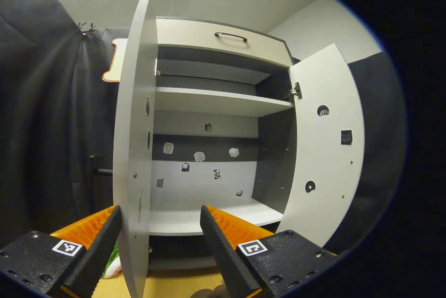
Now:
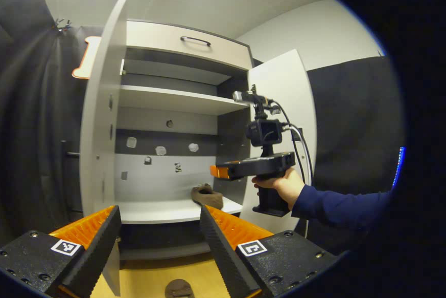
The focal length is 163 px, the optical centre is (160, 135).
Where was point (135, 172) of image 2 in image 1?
[171, 179]
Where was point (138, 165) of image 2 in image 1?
[175, 172]
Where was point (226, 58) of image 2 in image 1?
[264, 54]
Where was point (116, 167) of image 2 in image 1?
[152, 175]
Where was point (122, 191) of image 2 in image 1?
[157, 200]
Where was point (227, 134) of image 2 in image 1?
[268, 138]
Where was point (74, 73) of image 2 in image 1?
[104, 77]
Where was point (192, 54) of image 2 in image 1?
[229, 51]
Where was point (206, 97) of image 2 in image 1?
[246, 97]
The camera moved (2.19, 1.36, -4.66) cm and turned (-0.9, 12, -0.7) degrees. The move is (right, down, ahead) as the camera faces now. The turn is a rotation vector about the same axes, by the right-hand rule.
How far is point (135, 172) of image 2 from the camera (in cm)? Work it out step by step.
In image 1: (171, 179)
Lens distortion: too large to triangulate
Estimated depth ≈ 74.9 cm
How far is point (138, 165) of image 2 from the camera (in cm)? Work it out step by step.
In image 1: (175, 172)
Lens distortion: too large to triangulate
Estimated depth ≈ 75.2 cm
